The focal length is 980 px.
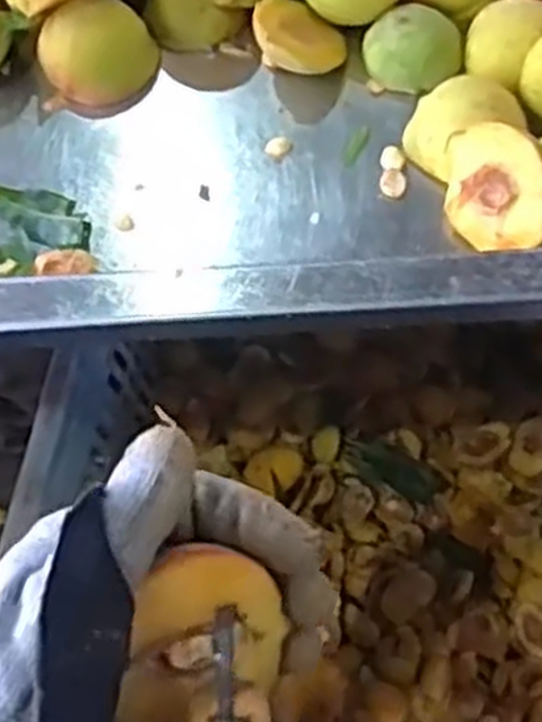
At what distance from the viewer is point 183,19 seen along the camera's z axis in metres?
0.560

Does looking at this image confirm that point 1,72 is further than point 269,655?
Yes

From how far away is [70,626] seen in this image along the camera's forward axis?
10.63 inches

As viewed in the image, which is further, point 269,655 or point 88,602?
point 269,655

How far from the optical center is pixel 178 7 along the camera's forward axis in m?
0.559

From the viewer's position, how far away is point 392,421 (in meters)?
0.764

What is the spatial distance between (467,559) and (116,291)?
0.375 m

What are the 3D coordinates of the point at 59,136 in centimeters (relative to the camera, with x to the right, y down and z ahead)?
(-11.7, -12.5, 55.4)

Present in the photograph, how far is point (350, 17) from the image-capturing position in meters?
0.531

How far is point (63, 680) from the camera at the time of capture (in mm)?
265

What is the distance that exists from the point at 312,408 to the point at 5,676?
1.662 ft

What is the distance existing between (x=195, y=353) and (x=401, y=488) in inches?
8.12

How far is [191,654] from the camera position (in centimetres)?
31.6

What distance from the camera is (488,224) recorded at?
468mm

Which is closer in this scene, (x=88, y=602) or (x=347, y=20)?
(x=88, y=602)

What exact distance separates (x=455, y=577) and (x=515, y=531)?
0.180 feet

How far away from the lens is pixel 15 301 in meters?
0.448

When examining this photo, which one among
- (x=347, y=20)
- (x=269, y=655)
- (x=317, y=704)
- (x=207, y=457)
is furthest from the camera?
(x=207, y=457)

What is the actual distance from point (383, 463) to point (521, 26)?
352mm

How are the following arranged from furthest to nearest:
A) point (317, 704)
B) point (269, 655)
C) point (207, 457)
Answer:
point (207, 457)
point (317, 704)
point (269, 655)

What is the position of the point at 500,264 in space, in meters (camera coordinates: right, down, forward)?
(0.100, -0.042, 0.419)

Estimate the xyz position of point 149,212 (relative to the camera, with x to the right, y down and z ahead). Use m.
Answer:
(-0.065, -0.080, 0.530)

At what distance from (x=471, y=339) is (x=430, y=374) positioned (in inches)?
3.23
